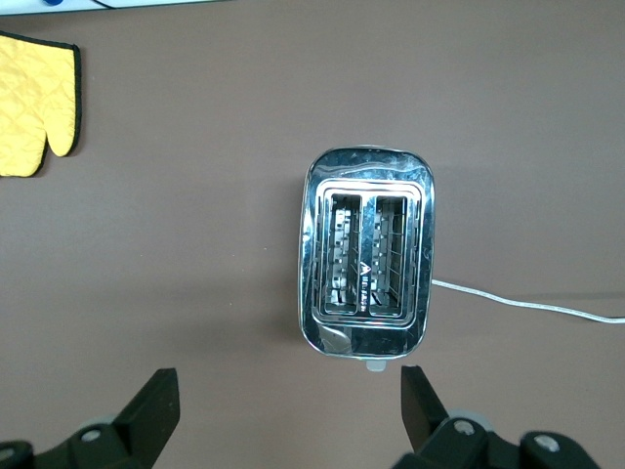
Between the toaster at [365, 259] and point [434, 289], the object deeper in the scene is point [434, 289].
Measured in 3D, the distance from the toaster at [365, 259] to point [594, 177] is 437 mm.
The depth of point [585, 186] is 598 mm.
